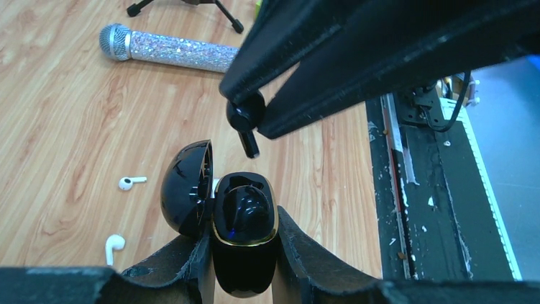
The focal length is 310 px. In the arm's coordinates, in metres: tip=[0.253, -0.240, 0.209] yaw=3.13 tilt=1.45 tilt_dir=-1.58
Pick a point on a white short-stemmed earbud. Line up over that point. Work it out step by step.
White short-stemmed earbud: at (114, 243)
Spot straight below the gripper: (245, 211)
Offset right in the image ≈ -0.128 m
Offset up in the image ≈ 0.045 m (measured parallel to the ground, though from here the point appears below the landing spot)
Image right, in the arm's axes = (cos(yaw), sin(yaw)) = (cos(3.13), sin(3.13)) = (-1.000, 0.012)
Image up, in the arm's axes = (-sin(yaw), cos(yaw)) = (-0.012, -1.000)
Move = offset right × image right + offset up × image up = -0.128 × (-1.000, 0.012) + 0.045 × (-0.012, -1.000) = (0.127, -0.047) m
Goal = tip + move = (0.253, -0.240) + (0.127, -0.047) = (0.380, -0.287) m
Length of the move = √(0.127² + (-0.047)²) = 0.135 m
Lined up before moving (within 0.02 m)? 0.135 ≥ 0.02, so no
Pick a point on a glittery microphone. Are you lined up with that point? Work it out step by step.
Glittery microphone: at (125, 44)
Spot straight below the gripper: (245, 211)
Offset right in the image ≈ -0.170 m
Offset up in the image ≈ 0.328 m
Image right, in the arm's axes = (cos(yaw), sin(yaw)) = (cos(3.13), sin(3.13)) = (-1.000, 0.012)
Image up, in the arm's axes = (-sin(yaw), cos(yaw)) = (-0.012, -1.000)
Move = offset right × image right + offset up × image up = -0.170 × (-1.000, 0.012) + 0.328 × (-0.012, -1.000) = (0.166, -0.330) m
Goal = tip + move = (0.253, -0.240) + (0.166, -0.330) = (0.419, -0.570) m
Length of the move = √(0.166² + (-0.330)²) = 0.369 m
Lined up (within 0.02 m)? 0.369 ≥ 0.02, so no
